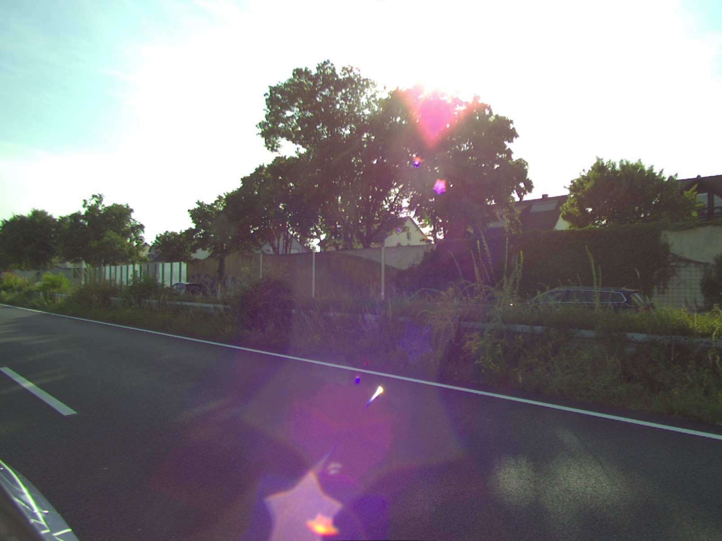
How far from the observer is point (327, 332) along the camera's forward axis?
31.1 ft

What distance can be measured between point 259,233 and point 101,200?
168 ft

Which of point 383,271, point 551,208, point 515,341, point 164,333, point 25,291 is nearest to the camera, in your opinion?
point 515,341

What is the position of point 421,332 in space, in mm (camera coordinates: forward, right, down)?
(7959, 1084, 1061)

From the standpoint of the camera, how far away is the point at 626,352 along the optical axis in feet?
18.6

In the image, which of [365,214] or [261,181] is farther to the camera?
[261,181]

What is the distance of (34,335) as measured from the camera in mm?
12791

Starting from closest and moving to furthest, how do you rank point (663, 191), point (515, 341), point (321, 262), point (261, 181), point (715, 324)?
1. point (715, 324)
2. point (515, 341)
3. point (663, 191)
4. point (321, 262)
5. point (261, 181)

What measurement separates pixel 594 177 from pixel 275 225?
90.6ft

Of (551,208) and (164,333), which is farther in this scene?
(551,208)

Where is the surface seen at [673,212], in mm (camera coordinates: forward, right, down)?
(19463, 14002, -2517)

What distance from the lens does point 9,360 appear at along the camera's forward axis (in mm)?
8698

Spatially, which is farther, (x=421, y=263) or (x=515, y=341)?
(x=421, y=263)

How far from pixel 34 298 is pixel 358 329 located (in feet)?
83.8

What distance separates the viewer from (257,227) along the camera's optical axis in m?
39.0

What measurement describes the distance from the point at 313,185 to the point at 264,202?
536 centimetres

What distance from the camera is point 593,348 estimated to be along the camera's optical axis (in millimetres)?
5898

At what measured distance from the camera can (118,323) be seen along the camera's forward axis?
51.8 feet

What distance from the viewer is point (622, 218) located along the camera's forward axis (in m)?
19.4

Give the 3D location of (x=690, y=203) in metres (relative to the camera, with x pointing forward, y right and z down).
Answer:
(19.34, 14.68, -2.92)

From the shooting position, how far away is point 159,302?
15620 millimetres

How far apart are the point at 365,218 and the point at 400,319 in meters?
25.7

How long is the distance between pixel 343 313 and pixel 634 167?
17209 mm
